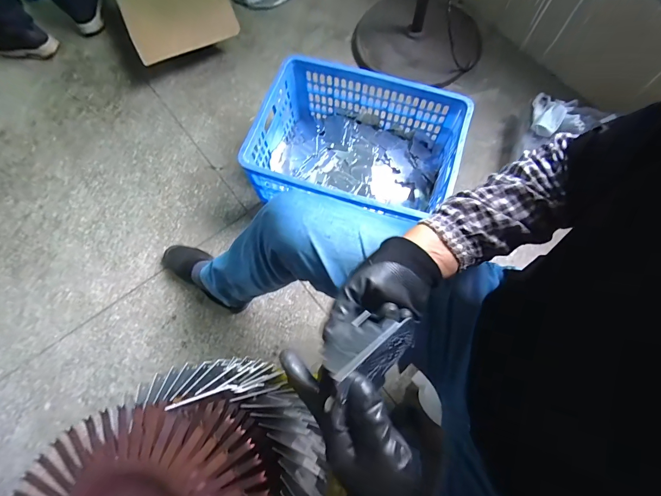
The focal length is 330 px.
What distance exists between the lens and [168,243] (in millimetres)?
958

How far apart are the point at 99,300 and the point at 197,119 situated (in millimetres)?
605

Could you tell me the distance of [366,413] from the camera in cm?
29.1

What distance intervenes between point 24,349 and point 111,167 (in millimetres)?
536

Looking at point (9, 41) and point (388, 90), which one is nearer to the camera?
point (388, 90)

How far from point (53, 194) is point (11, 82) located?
376 millimetres

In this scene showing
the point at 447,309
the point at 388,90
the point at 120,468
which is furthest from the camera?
the point at 388,90

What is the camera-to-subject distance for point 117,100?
1.056 m

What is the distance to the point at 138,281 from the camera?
3.020 feet

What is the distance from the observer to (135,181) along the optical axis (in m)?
1.002

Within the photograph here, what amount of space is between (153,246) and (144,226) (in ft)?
0.224

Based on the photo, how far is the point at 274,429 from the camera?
0.450 metres

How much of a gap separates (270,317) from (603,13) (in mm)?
1123

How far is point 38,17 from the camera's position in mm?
1057

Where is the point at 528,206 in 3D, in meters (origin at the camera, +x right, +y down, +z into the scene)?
(0.230, -0.048, 0.383)

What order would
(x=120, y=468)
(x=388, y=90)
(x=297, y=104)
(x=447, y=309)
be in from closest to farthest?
(x=120, y=468) < (x=447, y=309) < (x=388, y=90) < (x=297, y=104)

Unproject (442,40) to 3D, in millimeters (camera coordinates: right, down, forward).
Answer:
(344, -631, 1021)

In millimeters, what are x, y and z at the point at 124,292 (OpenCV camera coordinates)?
(-563, 123, 914)

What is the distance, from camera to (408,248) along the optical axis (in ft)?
1.220

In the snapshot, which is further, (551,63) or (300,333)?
(551,63)

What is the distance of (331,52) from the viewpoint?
1.162 meters

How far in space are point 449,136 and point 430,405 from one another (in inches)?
26.12

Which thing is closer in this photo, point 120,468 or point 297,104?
point 120,468
